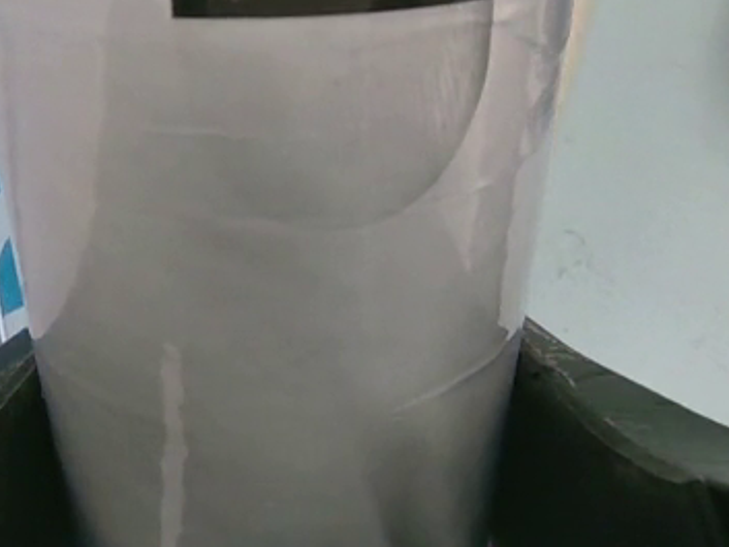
Range to point [581, 360]? Tell me briefly.
Point [581, 360] sits about 0.110 m away.
Is point [674, 351] nearer than 0.1 m to the camera or not?
no
Quick check: how far is point [368, 238] from point [490, 174]? Tell me briefly.
Estimated: 0.015 m.
Please compute the straight-line distance between point [581, 360] and point [85, 539]. Tell me briefly.
About 0.069 m.
What depth does the camera see point [178, 354] at? Tell me briefly.
Estimated at 0.079 m.
What distance separates point [145, 523] from the camera? Tell me briefly.
Roughly 0.093 m.
How far away from the viewer does point [490, 174] sit? Tell me briefly.
Approximately 0.079 m.
